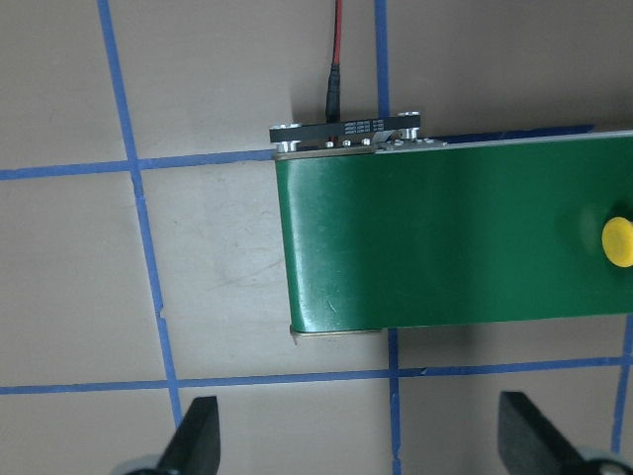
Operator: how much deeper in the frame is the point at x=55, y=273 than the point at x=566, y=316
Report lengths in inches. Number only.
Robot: 3.4
